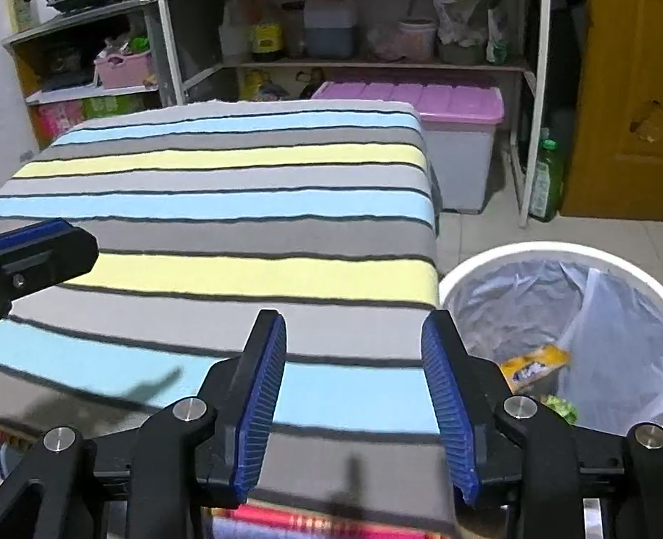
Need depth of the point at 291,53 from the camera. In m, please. 1.337
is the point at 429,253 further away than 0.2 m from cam yes
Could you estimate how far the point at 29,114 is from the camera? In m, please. 1.340
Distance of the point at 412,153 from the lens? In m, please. 0.482
